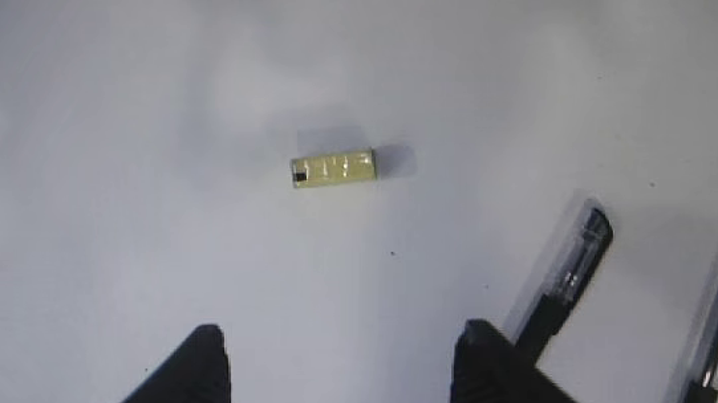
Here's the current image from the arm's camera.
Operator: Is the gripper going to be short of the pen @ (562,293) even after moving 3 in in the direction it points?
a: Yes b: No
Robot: a
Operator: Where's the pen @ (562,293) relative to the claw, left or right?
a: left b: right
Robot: b
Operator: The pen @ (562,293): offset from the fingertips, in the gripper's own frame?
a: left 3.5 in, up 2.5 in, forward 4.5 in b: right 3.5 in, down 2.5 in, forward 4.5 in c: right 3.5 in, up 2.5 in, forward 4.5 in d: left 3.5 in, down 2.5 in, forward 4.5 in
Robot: b
